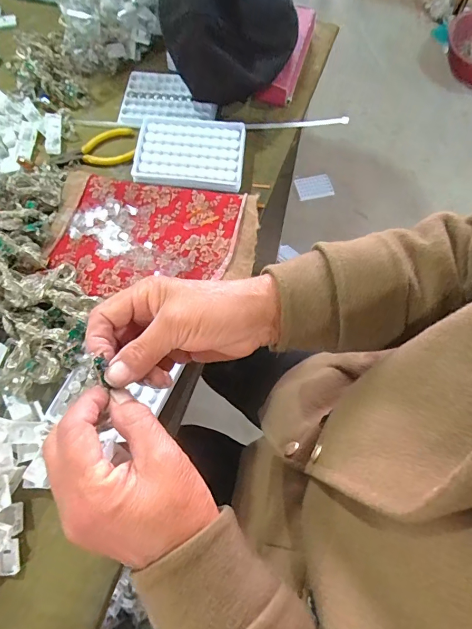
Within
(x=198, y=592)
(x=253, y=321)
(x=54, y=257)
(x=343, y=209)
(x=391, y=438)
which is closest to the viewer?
(x=198, y=592)

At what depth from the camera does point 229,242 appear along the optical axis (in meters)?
0.436

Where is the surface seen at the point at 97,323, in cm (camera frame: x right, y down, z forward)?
(-9.3, 0.6, 26.0)

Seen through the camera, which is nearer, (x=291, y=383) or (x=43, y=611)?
(x=43, y=611)

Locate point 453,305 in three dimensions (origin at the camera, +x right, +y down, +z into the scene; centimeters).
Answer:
(16.2, -0.7, 28.9)

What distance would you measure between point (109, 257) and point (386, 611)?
38.1 centimetres

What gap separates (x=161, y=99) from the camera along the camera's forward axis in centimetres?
52.3

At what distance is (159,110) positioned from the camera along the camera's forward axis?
0.516m

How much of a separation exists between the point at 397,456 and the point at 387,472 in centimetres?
1.1

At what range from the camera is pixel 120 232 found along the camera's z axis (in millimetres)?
442

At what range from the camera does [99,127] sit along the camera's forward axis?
51.6 cm

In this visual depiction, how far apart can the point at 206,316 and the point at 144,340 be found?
1.70 inches

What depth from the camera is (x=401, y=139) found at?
140.9 cm

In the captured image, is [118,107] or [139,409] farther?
[118,107]

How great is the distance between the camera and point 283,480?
1.273 feet

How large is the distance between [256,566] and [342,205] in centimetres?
126.9

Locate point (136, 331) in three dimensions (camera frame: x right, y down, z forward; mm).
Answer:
(-75, 13, 294)

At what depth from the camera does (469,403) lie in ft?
0.655

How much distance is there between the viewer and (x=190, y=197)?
45.6cm

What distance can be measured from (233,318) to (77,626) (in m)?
0.292

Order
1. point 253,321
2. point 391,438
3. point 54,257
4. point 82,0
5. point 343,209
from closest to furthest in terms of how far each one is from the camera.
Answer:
point 391,438, point 253,321, point 54,257, point 82,0, point 343,209

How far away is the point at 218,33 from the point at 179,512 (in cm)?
48.4

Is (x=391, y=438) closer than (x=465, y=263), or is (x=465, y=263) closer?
(x=391, y=438)
